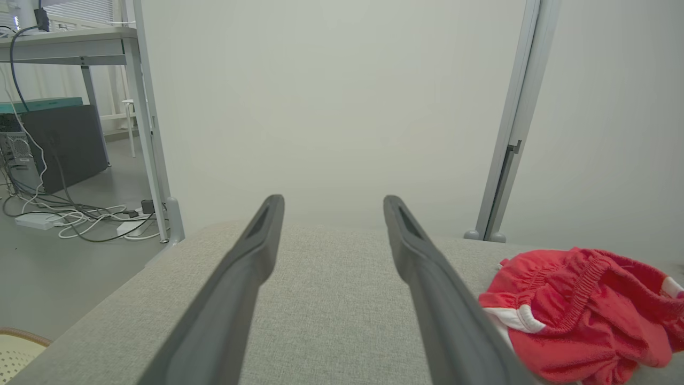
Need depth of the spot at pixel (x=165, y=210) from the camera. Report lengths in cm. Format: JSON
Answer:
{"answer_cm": 102.9}
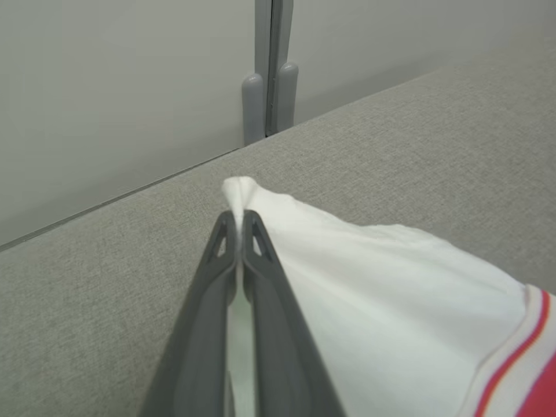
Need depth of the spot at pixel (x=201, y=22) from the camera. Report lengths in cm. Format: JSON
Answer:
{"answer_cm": 34.5}
